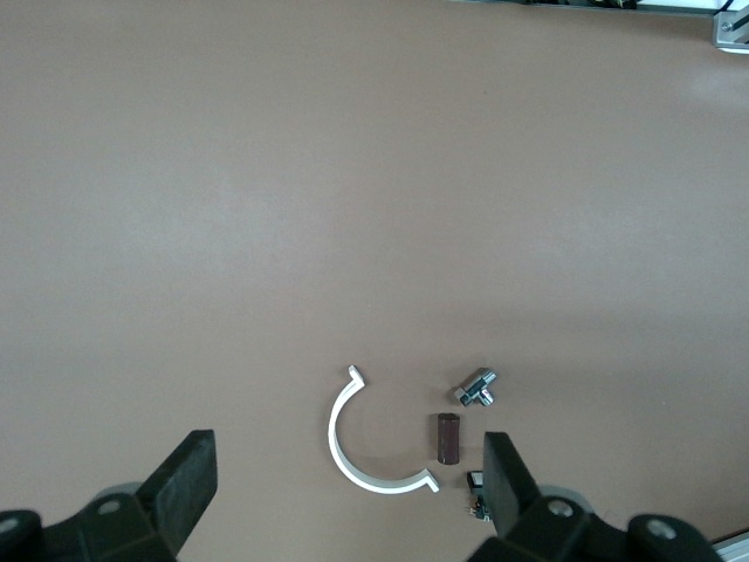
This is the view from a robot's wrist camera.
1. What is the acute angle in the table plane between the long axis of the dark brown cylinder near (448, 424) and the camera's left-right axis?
90°
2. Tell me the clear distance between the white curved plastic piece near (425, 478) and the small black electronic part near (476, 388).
9.3 centimetres
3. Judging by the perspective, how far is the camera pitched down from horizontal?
88°
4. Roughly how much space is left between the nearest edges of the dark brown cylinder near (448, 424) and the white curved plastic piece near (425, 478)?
1.9 centimetres
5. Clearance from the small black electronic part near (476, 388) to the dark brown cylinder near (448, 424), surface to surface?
1.6 centimetres
